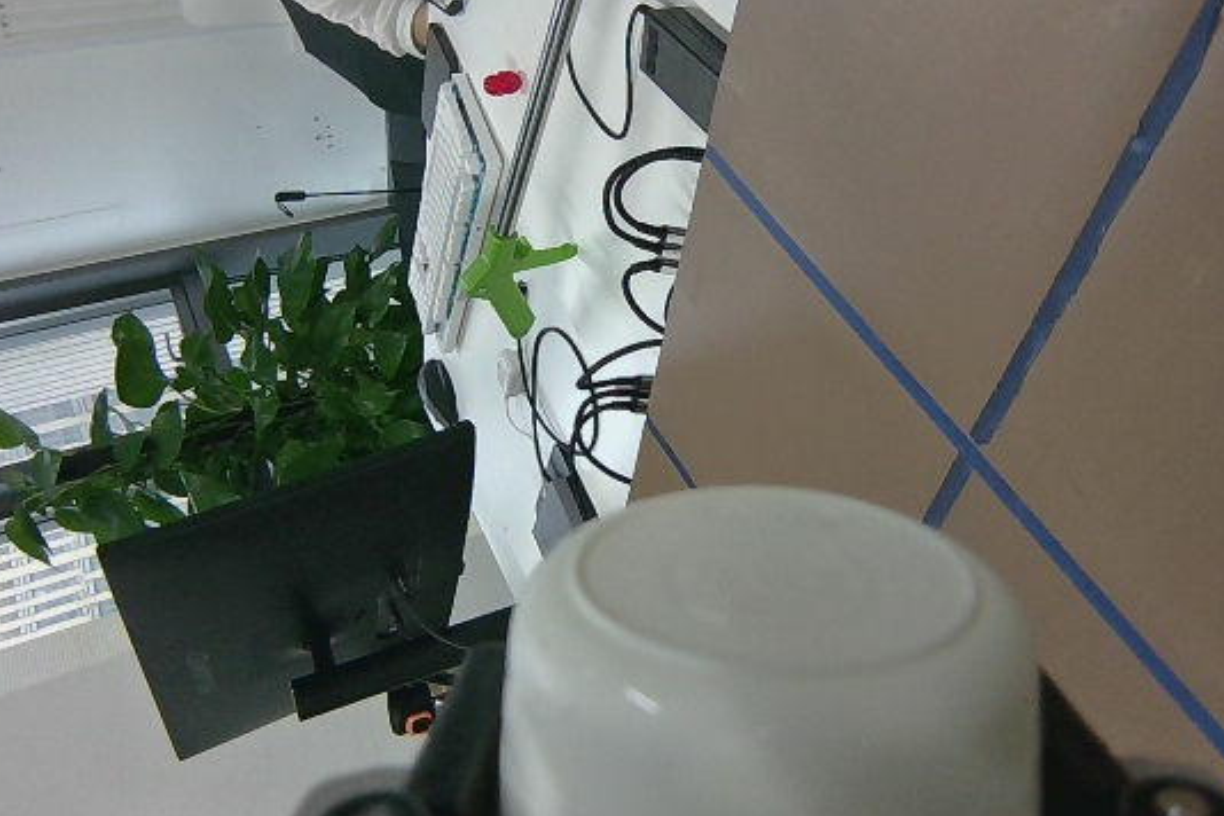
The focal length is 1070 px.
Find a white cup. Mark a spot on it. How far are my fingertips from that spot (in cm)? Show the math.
Where the fingertips would meet: at (743, 691), depth ~ 16.0 cm
White cup: at (759, 672), depth ~ 10.0 cm
Ahead = object depth - fingertip depth = 10.0 - 16.0 = -6.0 cm
Right of the fingertips ~ -0.3 cm
Down from the fingertips ~ -2.3 cm
Total distance = sqrt(ahead**2 + right**2 + down**2) = sqrt((-6.0)**2 + (-0.3)**2 + (-2.3)**2) = 6.4 cm
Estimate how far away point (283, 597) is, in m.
0.986
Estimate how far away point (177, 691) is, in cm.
103.2
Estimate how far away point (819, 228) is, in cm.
53.9
